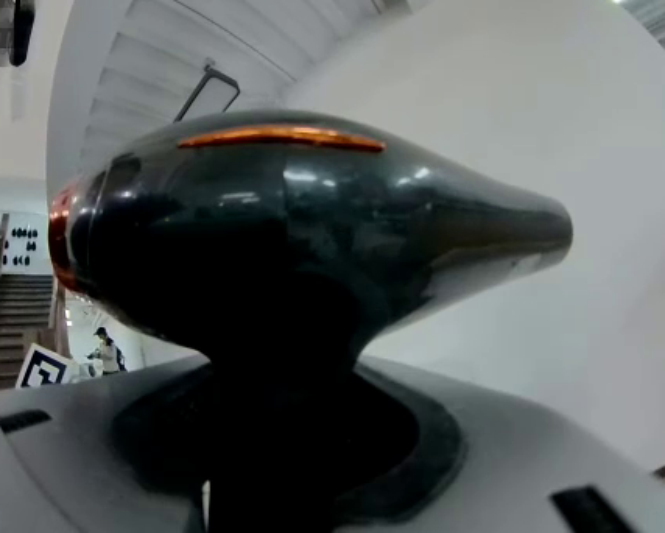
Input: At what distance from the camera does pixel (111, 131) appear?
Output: ~98.6 cm
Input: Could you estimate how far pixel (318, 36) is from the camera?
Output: ~105.6 cm
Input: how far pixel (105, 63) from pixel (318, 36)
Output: ~127.8 cm
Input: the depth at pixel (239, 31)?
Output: ~84.2 cm
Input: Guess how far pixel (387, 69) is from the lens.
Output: ~101.1 cm
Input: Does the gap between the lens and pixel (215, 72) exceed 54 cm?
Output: Yes
